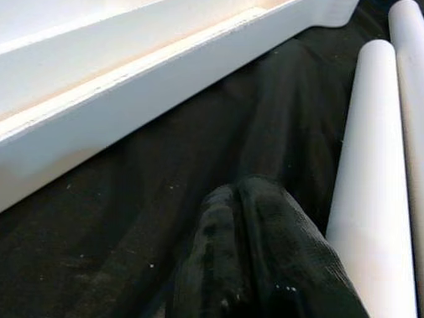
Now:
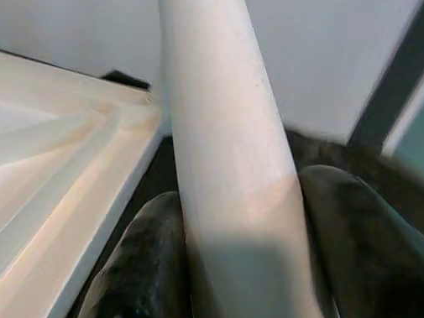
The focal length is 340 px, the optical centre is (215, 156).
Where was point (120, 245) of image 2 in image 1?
on the gripper
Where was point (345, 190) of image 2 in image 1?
on the gripper
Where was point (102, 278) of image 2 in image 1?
on the gripper
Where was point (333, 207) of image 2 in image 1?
on the gripper
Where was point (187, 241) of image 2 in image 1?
moved
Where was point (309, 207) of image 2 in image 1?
on the gripper
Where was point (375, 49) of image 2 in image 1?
out of view
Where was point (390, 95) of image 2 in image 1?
out of view
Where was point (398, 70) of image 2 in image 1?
out of view
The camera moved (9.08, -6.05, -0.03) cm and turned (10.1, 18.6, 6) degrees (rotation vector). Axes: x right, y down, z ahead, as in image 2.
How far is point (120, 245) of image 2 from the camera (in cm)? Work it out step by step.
Match in image 1: it moves with the camera, so can't triangulate
Depth ~ 6.7 cm
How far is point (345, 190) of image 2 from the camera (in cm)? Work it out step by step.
Match in image 1: it moves with the camera, so can't triangulate
Depth ~ 7.4 cm
